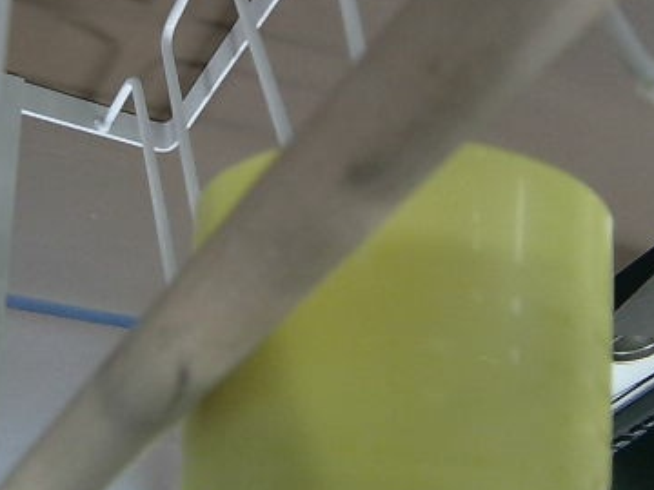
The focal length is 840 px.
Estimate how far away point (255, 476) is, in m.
0.106
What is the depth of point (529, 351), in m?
0.106
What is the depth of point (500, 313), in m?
0.105
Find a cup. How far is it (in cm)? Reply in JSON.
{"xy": [407, 371], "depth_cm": 10.2}
